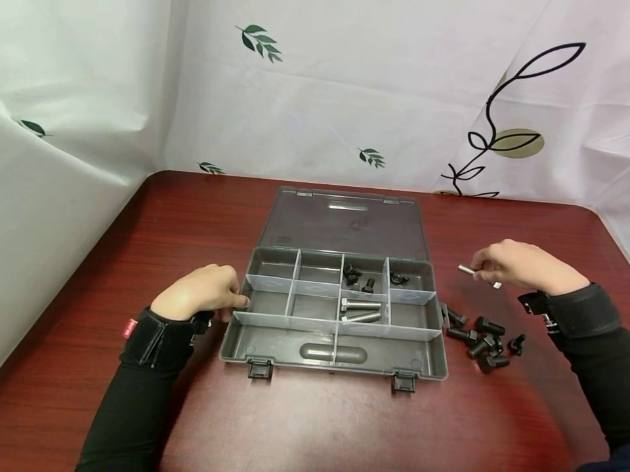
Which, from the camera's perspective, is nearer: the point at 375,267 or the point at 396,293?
the point at 396,293

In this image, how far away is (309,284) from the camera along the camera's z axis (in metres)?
0.49

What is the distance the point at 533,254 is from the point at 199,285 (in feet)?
1.34

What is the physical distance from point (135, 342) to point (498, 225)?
0.66 meters

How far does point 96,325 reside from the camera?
1.547 ft

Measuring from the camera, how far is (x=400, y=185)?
2.146 ft

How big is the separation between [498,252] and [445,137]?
0.871ft

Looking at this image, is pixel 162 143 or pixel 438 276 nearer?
pixel 438 276

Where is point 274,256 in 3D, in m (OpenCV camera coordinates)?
(-0.068, 0.038, 0.523)

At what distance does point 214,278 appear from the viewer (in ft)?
1.28

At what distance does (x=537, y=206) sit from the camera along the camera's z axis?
640mm

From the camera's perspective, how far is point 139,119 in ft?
1.59

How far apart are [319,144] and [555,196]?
502 mm

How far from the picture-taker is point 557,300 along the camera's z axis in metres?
0.31

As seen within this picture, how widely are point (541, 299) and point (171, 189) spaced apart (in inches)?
27.12

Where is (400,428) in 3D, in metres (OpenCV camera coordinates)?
(0.109, 0.274, 0.381)

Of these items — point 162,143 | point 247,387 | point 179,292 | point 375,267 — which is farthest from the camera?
point 162,143

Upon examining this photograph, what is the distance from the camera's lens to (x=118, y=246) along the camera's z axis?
1.852ft

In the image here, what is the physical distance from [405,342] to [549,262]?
23.1cm

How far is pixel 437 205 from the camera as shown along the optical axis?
652 mm

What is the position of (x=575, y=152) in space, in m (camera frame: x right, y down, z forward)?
(0.470, -0.168, 0.513)

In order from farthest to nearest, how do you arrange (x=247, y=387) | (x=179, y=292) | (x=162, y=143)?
(x=162, y=143)
(x=247, y=387)
(x=179, y=292)

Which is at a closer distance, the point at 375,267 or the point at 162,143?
the point at 375,267
